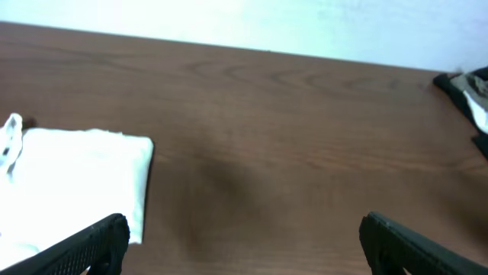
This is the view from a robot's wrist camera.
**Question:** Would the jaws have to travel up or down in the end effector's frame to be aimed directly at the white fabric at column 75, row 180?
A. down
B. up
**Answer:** A

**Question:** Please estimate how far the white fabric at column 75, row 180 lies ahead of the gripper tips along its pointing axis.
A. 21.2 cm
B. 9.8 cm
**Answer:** A

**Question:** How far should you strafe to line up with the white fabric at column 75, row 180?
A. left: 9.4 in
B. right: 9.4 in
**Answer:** A

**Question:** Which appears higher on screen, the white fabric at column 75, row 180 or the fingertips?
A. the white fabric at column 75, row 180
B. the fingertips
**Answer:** A

